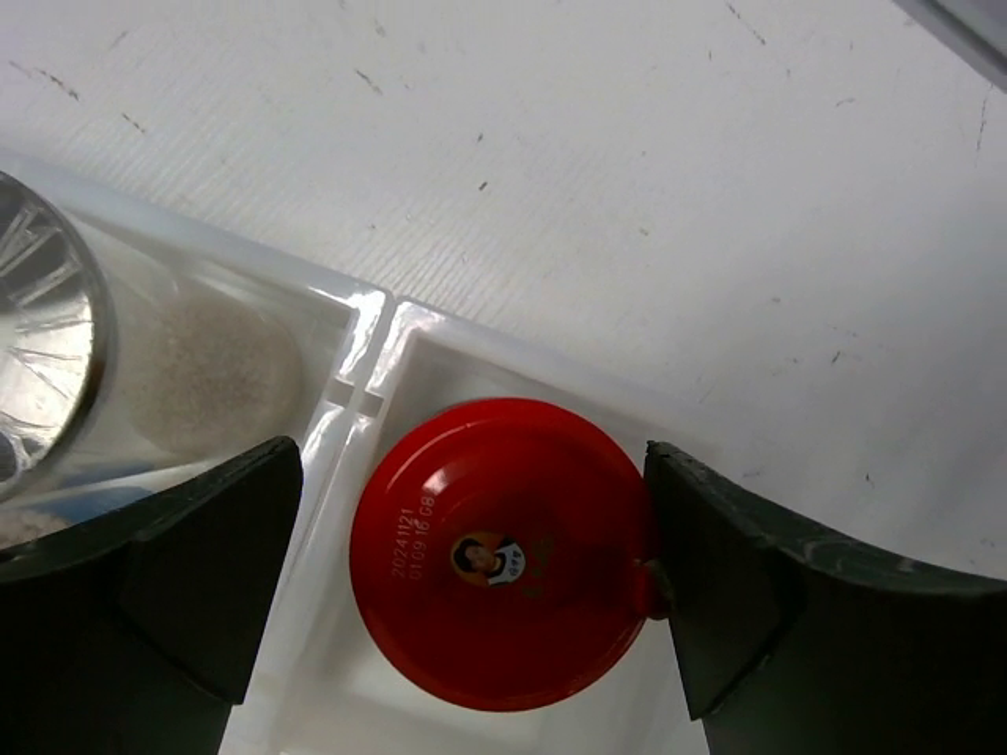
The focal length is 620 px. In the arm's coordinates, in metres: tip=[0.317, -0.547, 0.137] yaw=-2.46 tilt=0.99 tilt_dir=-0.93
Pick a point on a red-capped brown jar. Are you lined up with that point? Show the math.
Red-capped brown jar: at (501, 551)
Going straight down, the gripper lands at: (469, 452)
Error right in the picture ≈ 0.006 m
Error up in the picture ≈ -0.019 m
Picture right, in the arm's axes = (cos(yaw), sin(yaw)) = (cos(-2.46), sin(-2.46)) = (-0.777, -0.630)
Picture up, in the arm's axes = (-sin(yaw), cos(yaw)) = (0.630, -0.777)
Move = error right * picture right + error up * picture up = 0.006 * (-0.777, -0.630) + (-0.019) * (0.630, -0.777) = (-0.017, 0.011) m
Goal = tip + move = (0.317, -0.547) + (-0.017, 0.011) = (0.300, -0.536) m
Length of the move = sqrt((-0.017)^2 + 0.011^2) = 0.02025 m
Lined up (within 0.02 m)? 0.02025 >= 0.02, so no
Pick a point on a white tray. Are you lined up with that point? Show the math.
White tray: at (367, 375)
Going straight down, the gripper lands at: (469, 452)
Error right in the picture ≈ -0.030 m
Error up in the picture ≈ 0.023 m
Picture right, in the arm's axes = (cos(yaw), sin(yaw)) = (cos(-2.46), sin(-2.46)) = (-0.777, -0.630)
Picture up, in the arm's axes = (-sin(yaw), cos(yaw)) = (0.630, -0.777)
Move = error right * picture right + error up * picture up = -0.030 * (-0.777, -0.630) + 0.023 * (0.630, -0.777) = (0.038, 0.001) m
Goal = tip + move = (0.317, -0.547) + (0.038, 0.001) = (0.355, -0.546) m
Length of the move = sqrt(0.038^2 + 0.001^2) = 0.038 m
Lined up (within 0.02 m)? 0.038 >= 0.02, so no
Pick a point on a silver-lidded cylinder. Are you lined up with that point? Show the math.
Silver-lidded cylinder: at (40, 338)
Going straight down, the gripper lands at: (469, 452)
Error right in the picture ≈ -0.078 m
Error up in the picture ≈ 0.021 m
Picture right, in the arm's axes = (cos(yaw), sin(yaw)) = (cos(-2.46), sin(-2.46)) = (-0.777, -0.630)
Picture up, in the arm's axes = (-sin(yaw), cos(yaw)) = (0.630, -0.777)
Move = error right * picture right + error up * picture up = -0.078 * (-0.777, -0.630) + 0.021 * (0.630, -0.777) = (0.074, 0.033) m
Goal = tip + move = (0.317, -0.547) + (0.074, 0.033) = (0.391, -0.514) m
Length of the move = sqrt(0.074^2 + 0.033^2) = 0.081 m
Lined up (within 0.02 m)? 0.081 >= 0.02, so no
